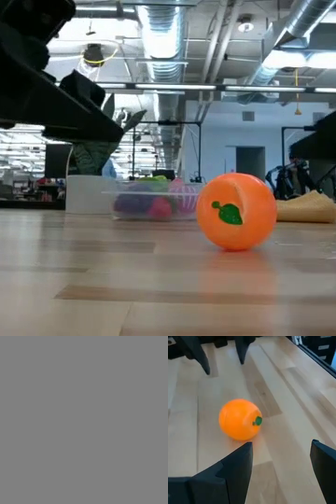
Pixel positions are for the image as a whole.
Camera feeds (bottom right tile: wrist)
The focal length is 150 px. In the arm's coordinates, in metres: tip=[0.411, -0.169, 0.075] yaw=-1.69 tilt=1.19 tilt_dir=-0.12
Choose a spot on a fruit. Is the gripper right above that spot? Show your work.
Fruit: at (239, 419)
Going straight down, the gripper lands at: (276, 494)
Offset right in the image ≈ -0.044 m
Offset up in the image ≈ 0.070 m
Image right, in the arm's axes = (cos(yaw), sin(yaw)) = (cos(-1.69), sin(-1.69)) = (-0.119, -0.993)
Image up, in the arm's axes = (-sin(yaw), cos(yaw)) = (0.993, -0.119)
Move = offset right × image right + offset up × image up = -0.044 × (-0.119, -0.993) + 0.070 × (0.993, -0.119) = (0.075, 0.035) m
New position = tip + move = (0.411, -0.169) + (0.075, 0.035) = (0.486, -0.134) m
Distance to move = √(0.075² + 0.035²) = 0.083 m
Lined up (within 0.02 m)? 0.083 ≥ 0.02, so no
